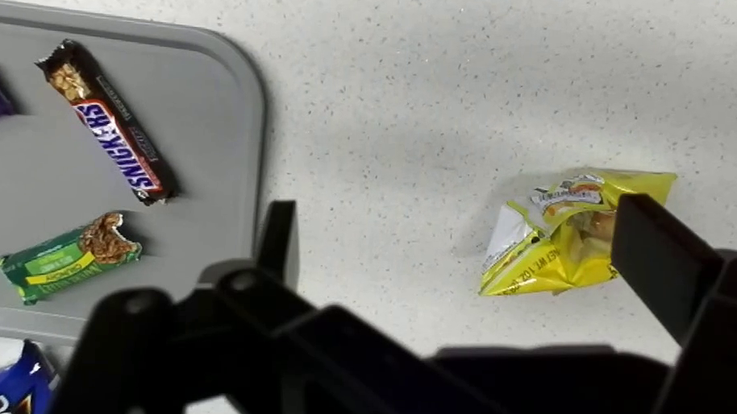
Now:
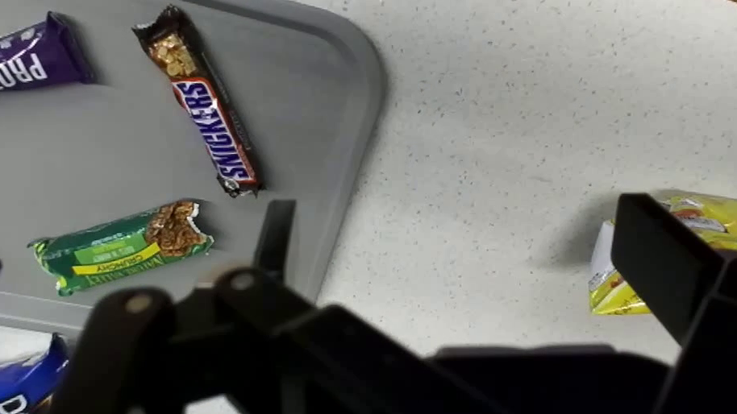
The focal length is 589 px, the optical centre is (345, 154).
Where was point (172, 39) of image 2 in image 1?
[66, 68]
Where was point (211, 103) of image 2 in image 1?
[109, 121]
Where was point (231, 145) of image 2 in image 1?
[132, 157]
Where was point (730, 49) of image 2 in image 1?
[608, 18]
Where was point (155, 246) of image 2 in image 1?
[89, 255]
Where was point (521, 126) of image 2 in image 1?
[411, 117]
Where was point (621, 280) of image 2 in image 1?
[512, 260]
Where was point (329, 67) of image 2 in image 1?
[216, 79]
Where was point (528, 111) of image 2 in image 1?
[414, 102]
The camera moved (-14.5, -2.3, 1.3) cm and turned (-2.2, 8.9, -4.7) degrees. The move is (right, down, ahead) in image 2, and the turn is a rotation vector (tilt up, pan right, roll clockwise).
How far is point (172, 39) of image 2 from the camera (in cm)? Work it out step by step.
In image 1: (66, 68)
Lens distortion: small
With the camera's turn undone = (66, 68) rotated by (2.2, -8.9, 4.7) degrees = (-48, 7)
Disparity in x = -48 - 172 = -220 px
Pixels from centre = -48 - 345 = -393 px
Depth = (focal length * move right - pixels from centre * move ahead) / disparity = (589 * (-14.5) - (-393) * 1.3) / (-220) = (-8540.5 - (-510.9)) / (-220) = -8029.6 / (-220) = 36.5 cm
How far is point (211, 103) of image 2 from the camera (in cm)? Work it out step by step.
In image 1: (109, 121)
Lens distortion: small
With the camera's turn undone = (109, 121) rotated by (2.2, -8.9, 4.7) degrees = (-1, 70)
Disparity in x = -1 - 211 = -212 px
Pixels from centre = -1 - 345 = -346 px
Depth = (focal length * move right - pixels from centre * move ahead) / disparity = (589 * (-14.5) - (-346) * 1.3) / (-212) = (-8540.5 - (-449.8)) / (-212) = -8090.7 / (-212) = 38.2 cm
